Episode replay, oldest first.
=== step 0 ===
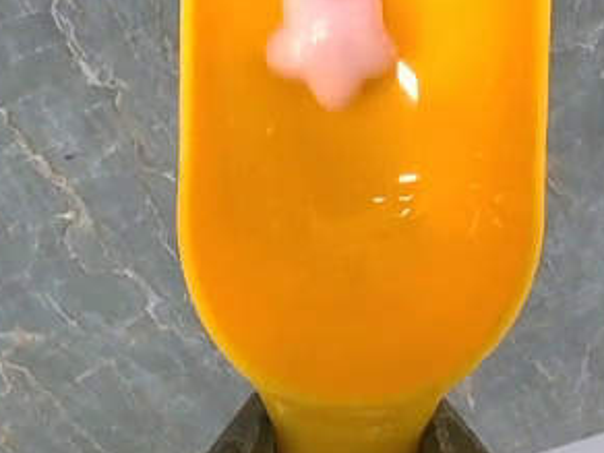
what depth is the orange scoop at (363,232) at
About 0.132 m.
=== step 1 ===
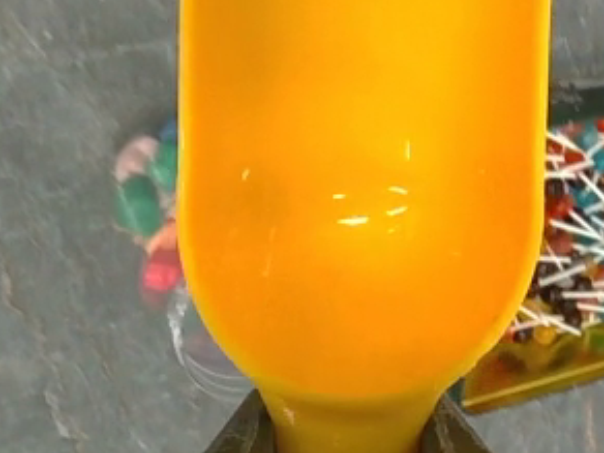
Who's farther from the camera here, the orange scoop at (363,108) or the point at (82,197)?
The point at (82,197).
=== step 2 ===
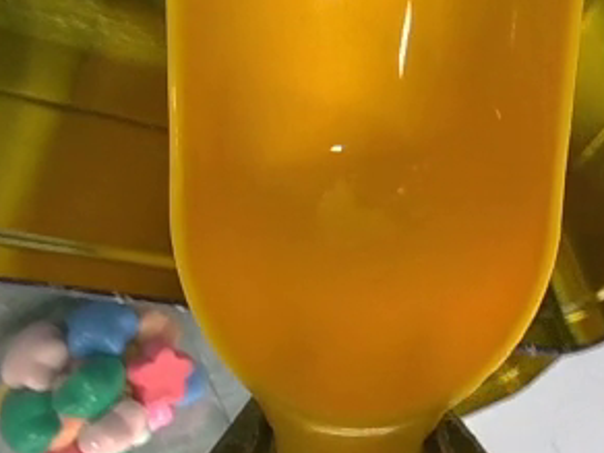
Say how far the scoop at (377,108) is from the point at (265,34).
About 0.019 m.
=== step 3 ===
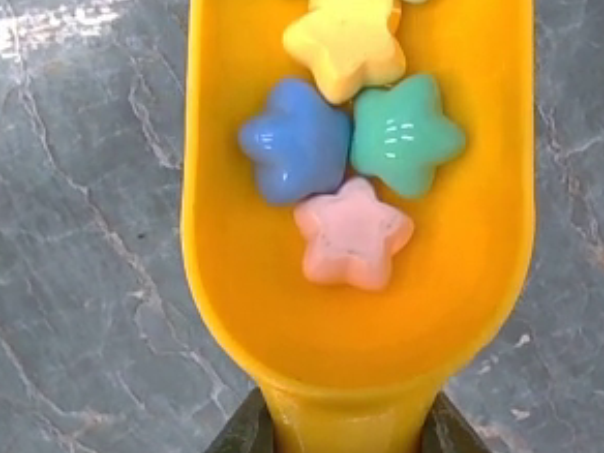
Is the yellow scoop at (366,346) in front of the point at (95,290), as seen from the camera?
Yes.
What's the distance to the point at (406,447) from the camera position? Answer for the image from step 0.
About 0.120 m.
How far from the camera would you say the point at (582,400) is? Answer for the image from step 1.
About 0.562 m.
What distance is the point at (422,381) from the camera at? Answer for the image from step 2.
About 0.120 m.
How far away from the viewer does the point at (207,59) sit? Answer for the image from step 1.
About 0.125 m.
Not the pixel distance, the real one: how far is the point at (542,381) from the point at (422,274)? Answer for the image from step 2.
About 0.676 m.
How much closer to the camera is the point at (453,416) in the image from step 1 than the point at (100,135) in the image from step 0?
0.202 m.
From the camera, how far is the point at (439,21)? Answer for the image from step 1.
About 0.118 m.
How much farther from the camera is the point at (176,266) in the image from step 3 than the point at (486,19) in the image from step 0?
0.229 m.
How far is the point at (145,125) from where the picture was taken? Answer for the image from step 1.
About 0.366 m.
